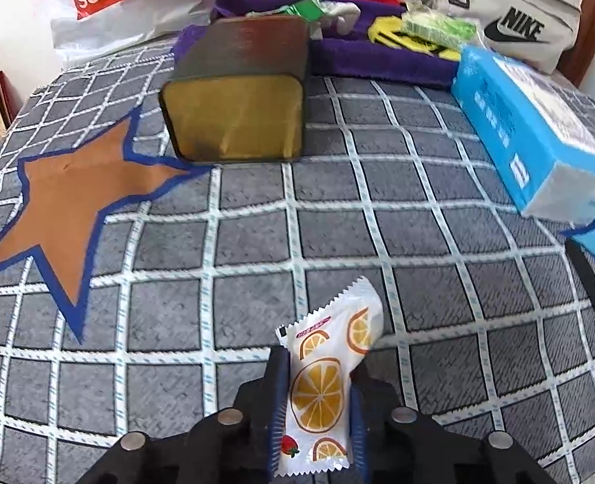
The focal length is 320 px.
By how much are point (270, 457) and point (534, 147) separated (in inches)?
8.27

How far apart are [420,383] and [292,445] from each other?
0.06m

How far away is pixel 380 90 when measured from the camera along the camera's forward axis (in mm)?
249

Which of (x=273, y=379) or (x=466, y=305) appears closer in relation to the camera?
(x=273, y=379)

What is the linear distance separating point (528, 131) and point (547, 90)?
9.4 centimetres

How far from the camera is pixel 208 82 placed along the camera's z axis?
0.478ft

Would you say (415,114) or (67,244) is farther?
(415,114)

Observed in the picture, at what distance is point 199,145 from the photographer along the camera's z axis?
183mm

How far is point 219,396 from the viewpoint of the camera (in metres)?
0.12

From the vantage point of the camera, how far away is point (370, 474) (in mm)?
57

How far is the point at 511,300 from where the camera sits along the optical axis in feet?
0.47

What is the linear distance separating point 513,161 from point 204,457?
233 mm

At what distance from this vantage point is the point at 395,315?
0.452 ft

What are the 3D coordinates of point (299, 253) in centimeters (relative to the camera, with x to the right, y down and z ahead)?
(0.1, 0.6, 15.4)

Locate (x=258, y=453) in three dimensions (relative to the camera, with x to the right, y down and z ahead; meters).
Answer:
(-0.010, 0.048, 0.062)

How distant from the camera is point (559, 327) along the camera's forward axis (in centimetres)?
13.3

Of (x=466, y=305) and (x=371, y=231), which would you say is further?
(x=371, y=231)

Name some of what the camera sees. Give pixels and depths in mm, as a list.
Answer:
- grey checked bedspread [371,234]: 164 mm
- dark tin box [241,95]: 154 mm
- orange-print snack packet [326,381]: 97 mm
